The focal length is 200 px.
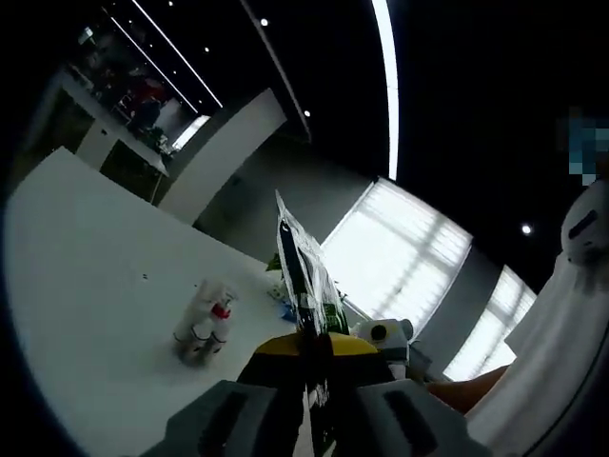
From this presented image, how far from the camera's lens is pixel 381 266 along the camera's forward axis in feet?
8.17

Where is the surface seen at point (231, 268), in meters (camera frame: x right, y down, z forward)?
(-0.429, 0.144, 0.990)

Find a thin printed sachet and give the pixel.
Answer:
[303, 271]

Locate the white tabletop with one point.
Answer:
[86,258]

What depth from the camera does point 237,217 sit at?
3224 mm

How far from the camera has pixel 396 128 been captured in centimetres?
161.3

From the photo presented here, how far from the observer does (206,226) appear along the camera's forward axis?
3.35 metres

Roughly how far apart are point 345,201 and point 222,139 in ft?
6.44

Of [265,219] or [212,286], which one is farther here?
[265,219]

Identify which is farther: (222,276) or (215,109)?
(215,109)

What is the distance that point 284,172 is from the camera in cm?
329.8

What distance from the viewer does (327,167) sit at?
10.293 feet

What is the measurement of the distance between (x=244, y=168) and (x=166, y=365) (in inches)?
152.13

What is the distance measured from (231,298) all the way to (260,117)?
2.88 meters

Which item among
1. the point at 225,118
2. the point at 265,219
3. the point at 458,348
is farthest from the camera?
the point at 265,219

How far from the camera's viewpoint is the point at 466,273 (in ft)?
6.87

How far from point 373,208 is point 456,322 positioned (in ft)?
6.42

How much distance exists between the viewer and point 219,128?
2.15 meters

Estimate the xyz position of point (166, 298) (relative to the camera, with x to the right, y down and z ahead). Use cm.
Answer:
(-36.5, 14.1, 39.0)
